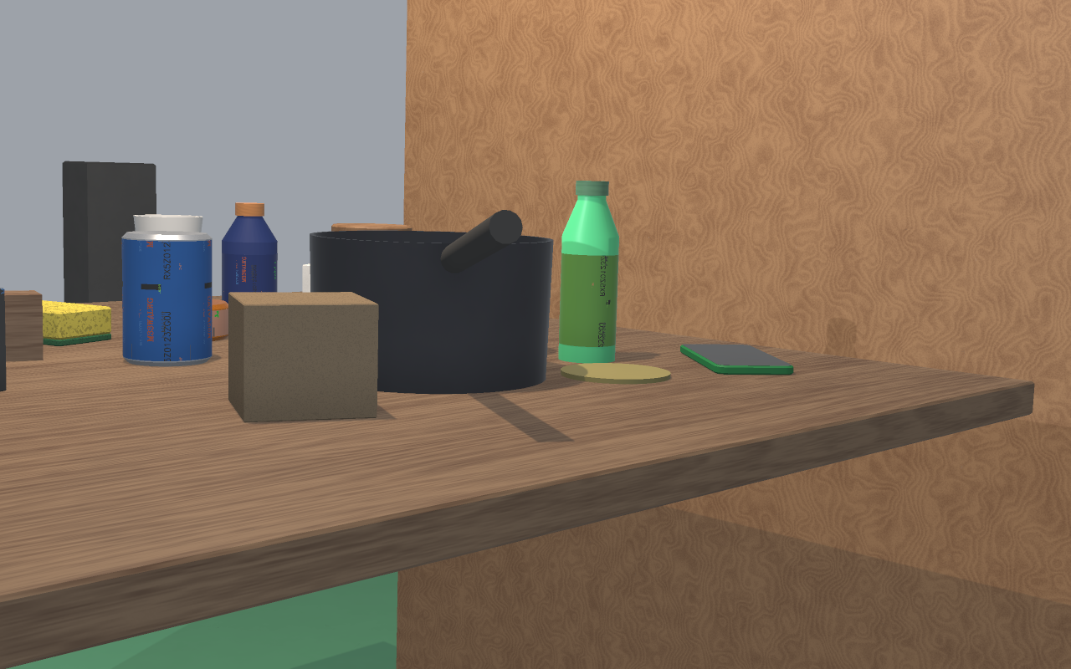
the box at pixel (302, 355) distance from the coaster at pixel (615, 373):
0.32 meters.
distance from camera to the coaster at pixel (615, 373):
1.13 meters.
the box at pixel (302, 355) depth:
0.90 meters.
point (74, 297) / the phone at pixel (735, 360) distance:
1.83 meters.
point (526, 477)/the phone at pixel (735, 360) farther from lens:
The phone at pixel (735, 360).
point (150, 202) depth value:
2.70 meters.
